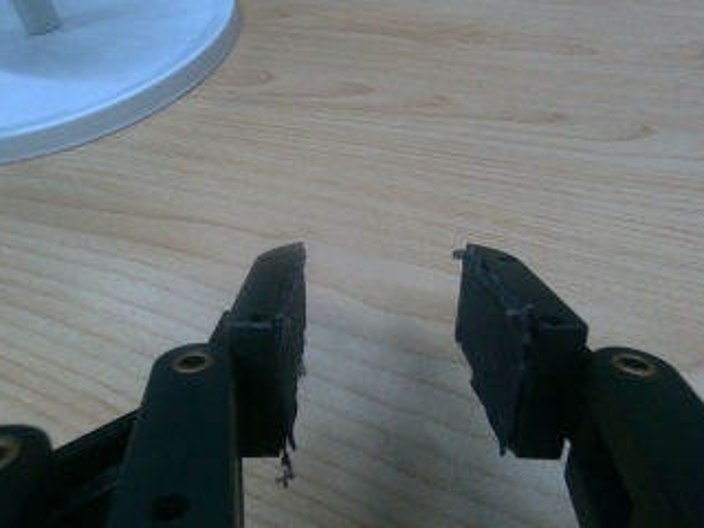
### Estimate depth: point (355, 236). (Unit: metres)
0.166

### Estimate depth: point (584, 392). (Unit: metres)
0.070

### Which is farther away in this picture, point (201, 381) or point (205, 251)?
point (205, 251)

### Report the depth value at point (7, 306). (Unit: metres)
0.152

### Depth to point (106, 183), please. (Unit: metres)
0.187

